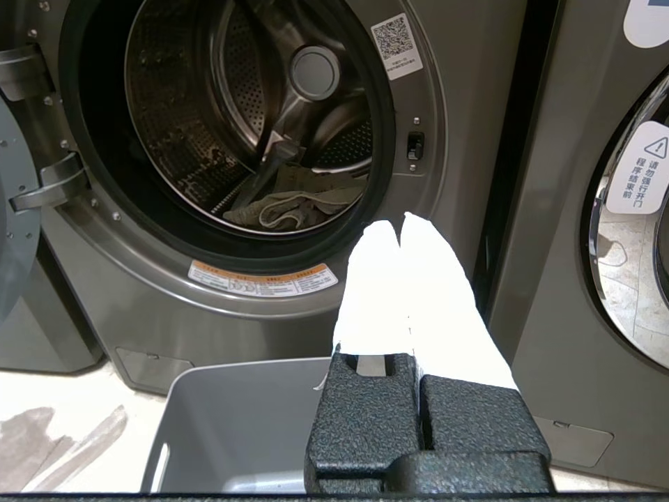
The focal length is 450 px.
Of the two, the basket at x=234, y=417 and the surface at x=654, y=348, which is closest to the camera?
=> Closer: the surface at x=654, y=348
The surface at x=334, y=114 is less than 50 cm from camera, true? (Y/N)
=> N.
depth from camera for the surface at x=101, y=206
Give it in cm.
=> About 72.2 cm from the camera.
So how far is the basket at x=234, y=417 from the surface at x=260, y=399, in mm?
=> Best guess: 58 mm.
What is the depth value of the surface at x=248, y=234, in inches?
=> Roughly 31.5 in from the viewpoint.
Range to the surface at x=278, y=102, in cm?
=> Roughly 110.2 cm.
